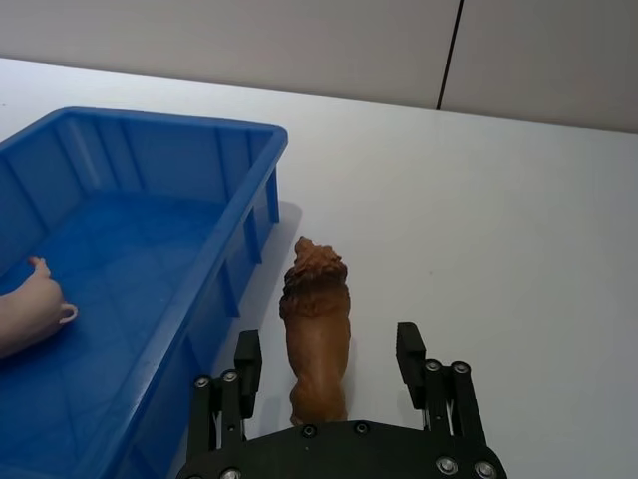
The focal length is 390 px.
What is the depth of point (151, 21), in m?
0.499
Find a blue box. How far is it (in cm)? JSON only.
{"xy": [150, 212], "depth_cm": 31.2}
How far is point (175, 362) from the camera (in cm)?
16.5
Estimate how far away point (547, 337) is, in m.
0.239
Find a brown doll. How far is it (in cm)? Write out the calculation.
Position in the image: (315, 299)
Endpoints: (286, 331), (349, 329)
Apparent span = sqrt((349 - 286)^2 + (331 - 329)^2) = 63 px
True span ≈ 2.9 cm
Distance = focal length * true span / apparent span = 390 * 2.9 / 63 = 18.0 cm
